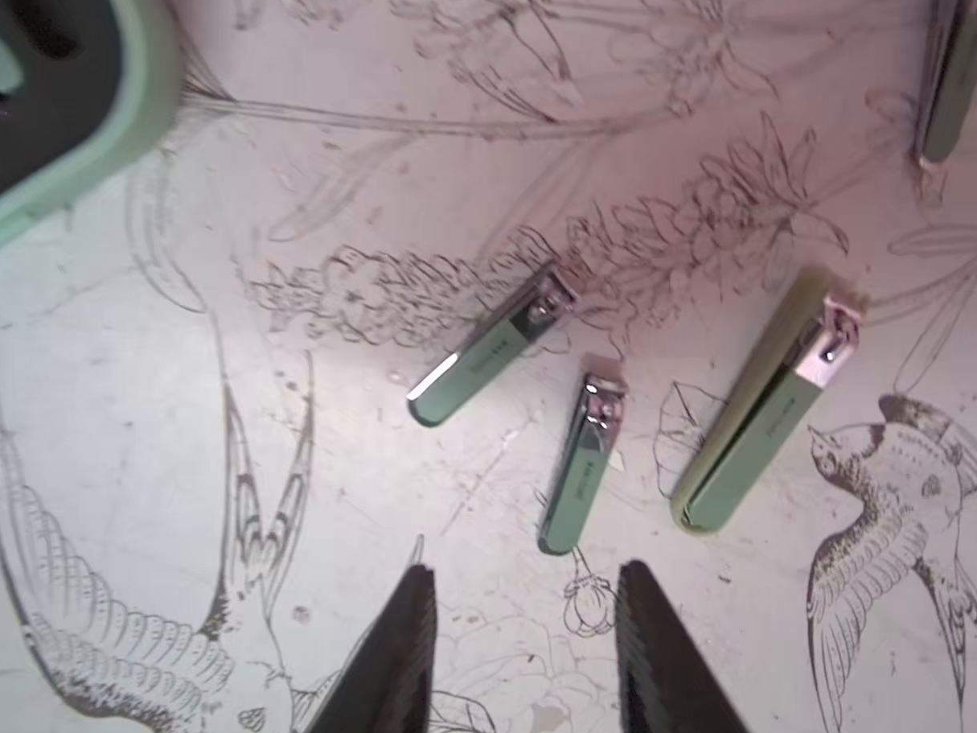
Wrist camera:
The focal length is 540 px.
Getting the TCP in line with the lone clipper at (x=958, y=49) takes 11.8 cm to the right and 7.6 cm up.
The Euclidean distance from the gripper fingertips to the long clipper at (x=762, y=400) is 9.8 cm.
Projected onto the approach axis, the distance from the fingertips to the lone clipper at (x=958, y=49) comes to 10.0 cm.
